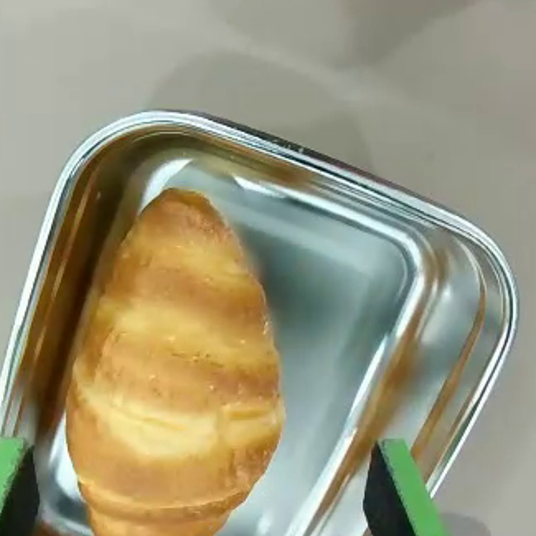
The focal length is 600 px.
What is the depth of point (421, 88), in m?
0.186
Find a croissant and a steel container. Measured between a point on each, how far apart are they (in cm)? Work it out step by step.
Croissant: pixel (175, 380), depth: about 16.7 cm
Steel container: pixel (460, 281), depth: about 18.0 cm
Difference in the image plane: about 9.4 cm
Depth difference = 18.0 - 16.7 = 1.3 cm
Straight-line distance = sqrt(difference in the image plane^2 + depth difference^2) = sqrt(9.4^2 + 1.3^2) = 9.5 cm
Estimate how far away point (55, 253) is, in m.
0.154
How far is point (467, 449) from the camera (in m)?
0.218
